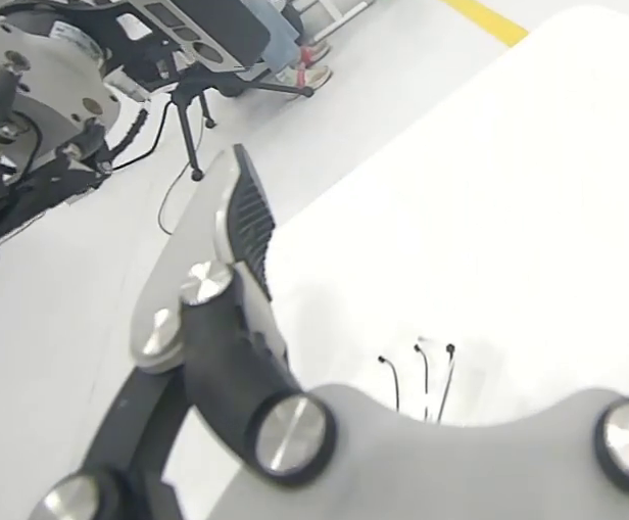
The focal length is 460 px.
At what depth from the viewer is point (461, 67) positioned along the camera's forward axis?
1.644 meters

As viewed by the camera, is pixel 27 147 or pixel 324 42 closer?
pixel 27 147

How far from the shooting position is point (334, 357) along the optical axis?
0.426 meters

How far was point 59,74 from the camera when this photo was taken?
287mm

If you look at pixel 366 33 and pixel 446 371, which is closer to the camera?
pixel 446 371

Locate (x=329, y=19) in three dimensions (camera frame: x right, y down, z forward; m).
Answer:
(0.035, -1.456, 2.686)

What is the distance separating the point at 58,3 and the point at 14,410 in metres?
2.383

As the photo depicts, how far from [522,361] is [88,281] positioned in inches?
105.39

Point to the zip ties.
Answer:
(426, 371)

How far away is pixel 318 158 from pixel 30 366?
1451mm

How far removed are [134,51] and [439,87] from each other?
1577 mm

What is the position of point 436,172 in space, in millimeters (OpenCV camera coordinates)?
(119, -84, 453)

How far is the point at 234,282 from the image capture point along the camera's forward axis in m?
0.093

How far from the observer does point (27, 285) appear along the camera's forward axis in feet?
10.297

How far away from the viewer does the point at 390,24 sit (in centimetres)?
220.5

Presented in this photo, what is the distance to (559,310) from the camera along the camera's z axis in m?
0.303

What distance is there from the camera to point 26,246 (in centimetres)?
353.6

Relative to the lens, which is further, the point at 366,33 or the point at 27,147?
the point at 366,33
